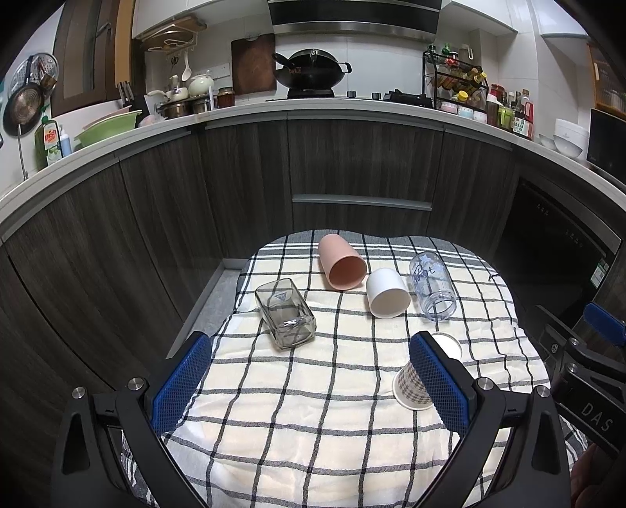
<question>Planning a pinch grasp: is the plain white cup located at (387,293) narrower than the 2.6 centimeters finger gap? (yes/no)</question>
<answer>no</answer>
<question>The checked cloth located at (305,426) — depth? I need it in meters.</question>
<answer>That's 0.243 meters.</answer>
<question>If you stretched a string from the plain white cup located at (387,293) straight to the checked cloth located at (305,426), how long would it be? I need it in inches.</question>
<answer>That's roughly 8.7 inches.</answer>
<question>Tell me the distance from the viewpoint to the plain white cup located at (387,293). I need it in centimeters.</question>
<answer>35.0 centimeters from the camera.</answer>
